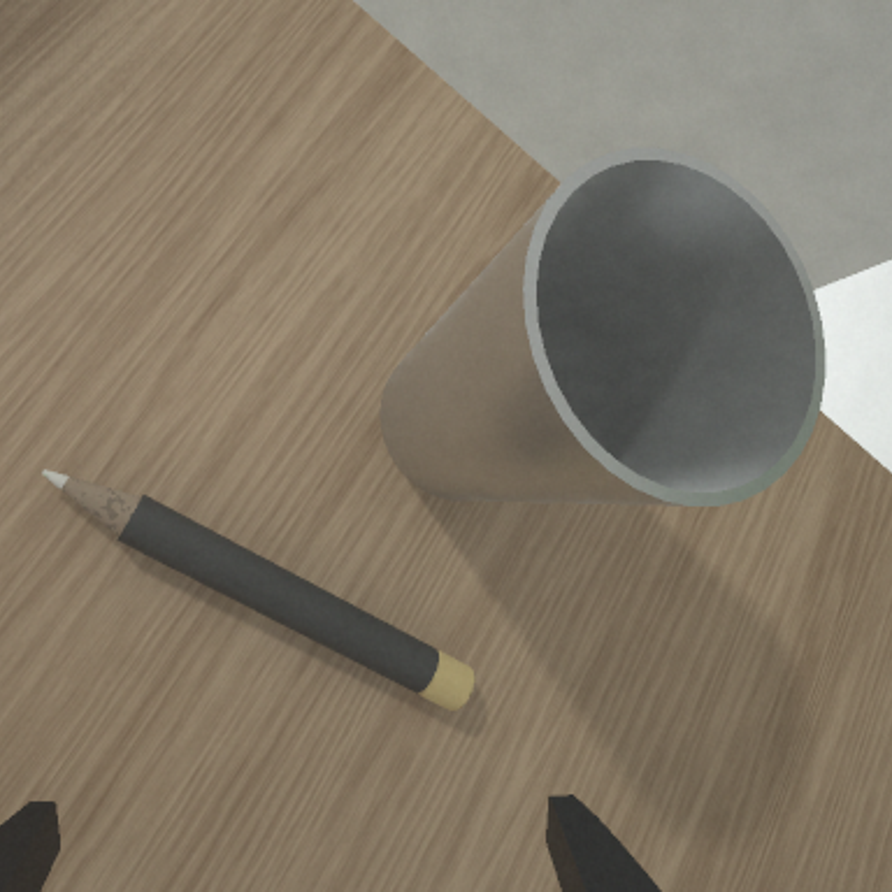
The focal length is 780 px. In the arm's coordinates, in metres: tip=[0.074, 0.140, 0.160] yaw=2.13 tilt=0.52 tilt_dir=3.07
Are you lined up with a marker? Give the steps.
Marker: at (272, 591)
Spot straight below the gripper: (228, 738)
Error right in the image ≈ 0.010 m
Error up in the image ≈ 0.044 m
Image right, in the arm's axes = (cos(yaw), sin(yaw)) = (cos(2.13), sin(2.13)) = (-0.531, 0.848)
Image up, in the arm's axes = (-sin(yaw), cos(yaw)) = (-0.848, -0.531)
Move = error right × image right + error up × image up = 0.010 × (-0.531, 0.848) + 0.044 × (-0.848, -0.531) = (-0.043, -0.015) m
Target = tip + move = (0.074, 0.140) + (-0.043, -0.015) = (0.031, 0.125) m
Distance to move = √((-0.043)² + (-0.015)²) = 0.046 m
Lined up (within 0.02 m)? 0.046 ≥ 0.02, so no
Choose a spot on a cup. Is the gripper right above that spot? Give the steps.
Cup: at (630, 347)
Spot straight below the gripper: (228, 738)
Error right in the image ≈ 0.106 m
Error up in the image ≈ 0.114 m
Image right, in the arm's axes = (cos(yaw), sin(yaw)) = (cos(2.13), sin(2.13)) = (-0.531, 0.848)
Image up, in the arm's axes = (-sin(yaw), cos(yaw)) = (-0.848, -0.531)
Move = error right × image right + error up × image up = 0.106 × (-0.531, 0.848) + 0.114 × (-0.848, -0.531) = (-0.153, 0.029) m
Target = tip + move = (0.074, 0.140) + (-0.153, 0.029) = (-0.079, 0.169) m
Distance to move = √((-0.153)² + 0.029²) = 0.156 m
Lined up (within 0.02 m)? 0.156 ≥ 0.02, so no
